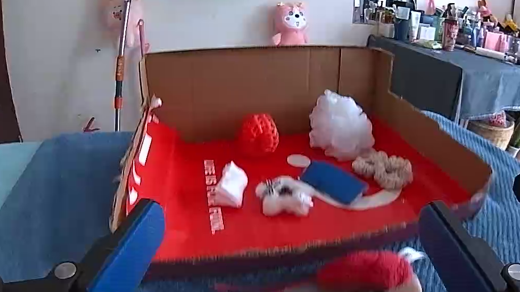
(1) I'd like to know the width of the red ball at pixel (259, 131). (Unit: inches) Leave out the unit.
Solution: 2.0
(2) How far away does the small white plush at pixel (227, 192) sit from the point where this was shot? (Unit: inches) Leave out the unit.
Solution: 12.5
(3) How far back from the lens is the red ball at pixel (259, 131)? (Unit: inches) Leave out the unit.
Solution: 15.6
